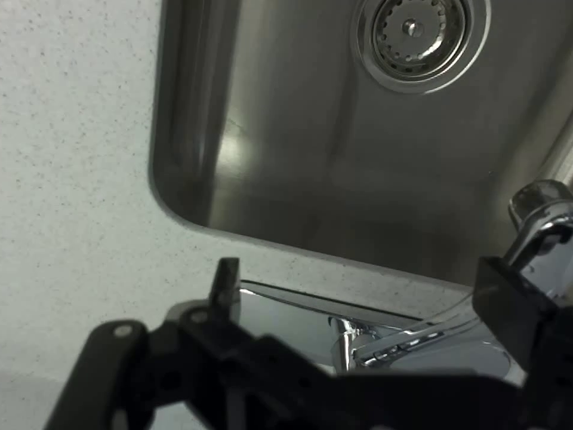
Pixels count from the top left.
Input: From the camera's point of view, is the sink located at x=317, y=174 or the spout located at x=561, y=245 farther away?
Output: I'd go with the sink.
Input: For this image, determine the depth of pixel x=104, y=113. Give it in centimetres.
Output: It's 28.9 centimetres away.
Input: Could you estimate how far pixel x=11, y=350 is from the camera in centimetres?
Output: Somewhere near 40.8 centimetres.
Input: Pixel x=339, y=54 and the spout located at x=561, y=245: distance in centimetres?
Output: approx 31.2 centimetres
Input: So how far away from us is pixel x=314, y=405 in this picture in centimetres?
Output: About 7.8 centimetres from the camera.
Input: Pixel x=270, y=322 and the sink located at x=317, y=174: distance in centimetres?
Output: roughly 17.7 centimetres
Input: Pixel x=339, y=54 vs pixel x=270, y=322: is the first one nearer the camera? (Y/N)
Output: N
